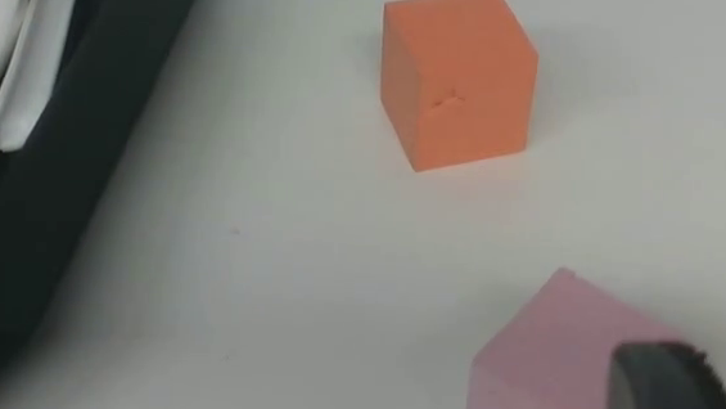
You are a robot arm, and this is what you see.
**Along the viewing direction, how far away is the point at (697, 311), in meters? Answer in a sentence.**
The point at (697, 311) appears at a camera distance of 0.306 meters.

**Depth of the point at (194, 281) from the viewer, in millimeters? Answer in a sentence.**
The point at (194, 281) appears at a camera distance of 320 millimeters.

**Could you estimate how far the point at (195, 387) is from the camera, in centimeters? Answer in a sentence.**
From where the picture was taken, the point at (195, 387) is about 29.4 centimeters away.

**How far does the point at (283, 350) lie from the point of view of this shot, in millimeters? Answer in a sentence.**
From the lens, the point at (283, 350) is about 302 millimeters away.

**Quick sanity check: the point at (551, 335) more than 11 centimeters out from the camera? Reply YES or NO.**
YES

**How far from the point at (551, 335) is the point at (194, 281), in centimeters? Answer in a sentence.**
Measured in 3D, the distance from the point at (194, 281) to the point at (551, 335) is 10.5 centimeters.

